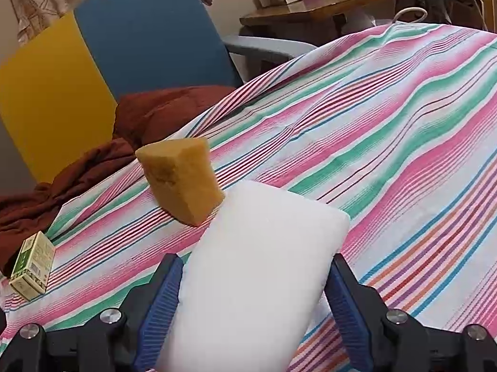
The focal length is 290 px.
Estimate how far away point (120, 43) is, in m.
0.743
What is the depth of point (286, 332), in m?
0.095
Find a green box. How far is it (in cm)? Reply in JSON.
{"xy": [33, 265], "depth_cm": 22.4}
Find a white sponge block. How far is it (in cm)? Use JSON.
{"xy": [254, 291], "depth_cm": 10.3}
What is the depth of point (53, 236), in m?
0.284
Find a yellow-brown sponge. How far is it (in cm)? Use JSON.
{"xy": [183, 181], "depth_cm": 21.0}
